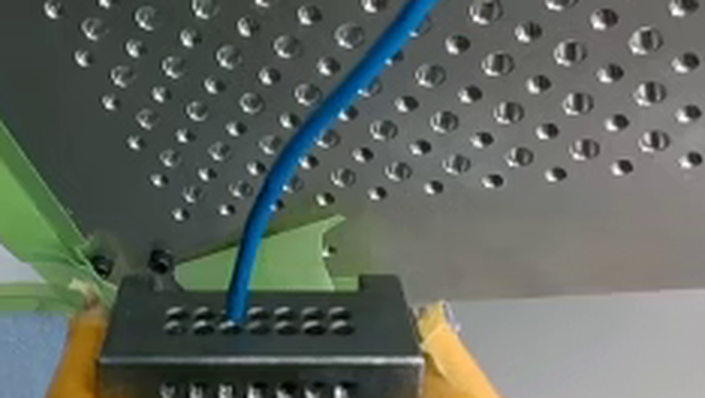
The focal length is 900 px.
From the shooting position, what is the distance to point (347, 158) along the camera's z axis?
31.9cm

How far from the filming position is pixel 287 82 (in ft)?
0.971

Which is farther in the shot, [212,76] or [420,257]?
[420,257]

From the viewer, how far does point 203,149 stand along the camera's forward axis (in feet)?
1.064

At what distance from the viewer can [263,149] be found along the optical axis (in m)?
0.321

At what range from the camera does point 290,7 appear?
273mm

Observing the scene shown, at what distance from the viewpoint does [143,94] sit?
30.8 centimetres

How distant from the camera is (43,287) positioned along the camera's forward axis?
41.9 centimetres

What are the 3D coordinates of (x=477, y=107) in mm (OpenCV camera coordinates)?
(39, -29, 295)

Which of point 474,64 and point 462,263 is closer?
point 474,64

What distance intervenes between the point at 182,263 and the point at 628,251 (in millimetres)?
175

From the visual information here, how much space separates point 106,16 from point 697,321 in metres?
0.254

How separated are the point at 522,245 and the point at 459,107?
7.2 centimetres

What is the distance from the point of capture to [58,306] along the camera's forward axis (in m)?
0.433

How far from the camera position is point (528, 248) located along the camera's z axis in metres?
0.344

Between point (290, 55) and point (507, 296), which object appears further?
point (507, 296)

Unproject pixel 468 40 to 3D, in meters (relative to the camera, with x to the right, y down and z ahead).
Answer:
(0.034, -0.047, 0.279)

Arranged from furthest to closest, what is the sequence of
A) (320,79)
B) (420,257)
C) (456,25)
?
(420,257) > (320,79) > (456,25)

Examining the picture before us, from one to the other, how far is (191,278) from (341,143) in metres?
0.108

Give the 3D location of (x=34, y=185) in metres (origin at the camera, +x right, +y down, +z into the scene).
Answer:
(-0.127, -0.006, 0.353)

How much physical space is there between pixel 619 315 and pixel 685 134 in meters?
0.112

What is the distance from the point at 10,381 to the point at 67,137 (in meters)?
0.211

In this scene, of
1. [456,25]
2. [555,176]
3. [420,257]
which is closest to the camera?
[456,25]
